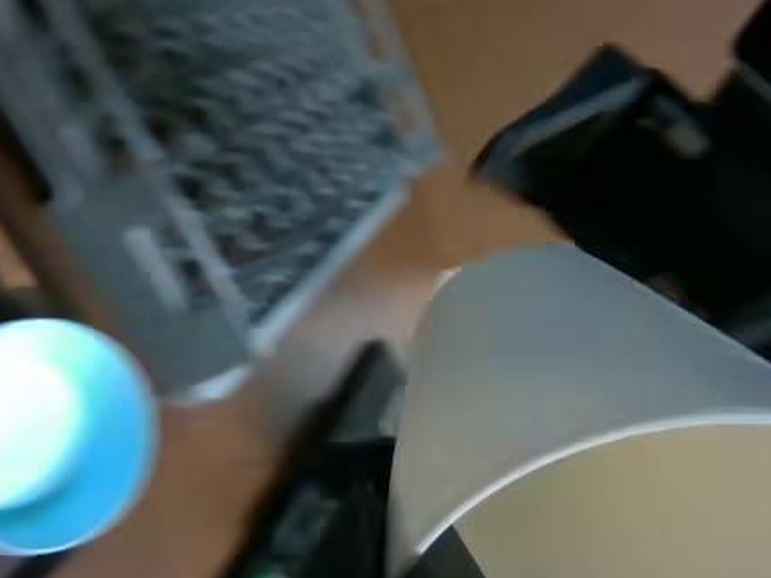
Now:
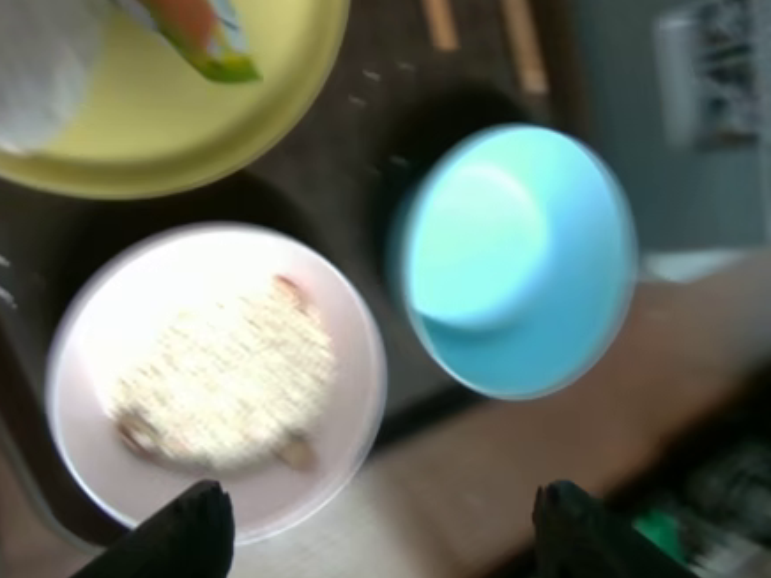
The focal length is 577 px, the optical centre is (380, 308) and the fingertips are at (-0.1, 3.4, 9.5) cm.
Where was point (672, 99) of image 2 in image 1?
[158, 283]
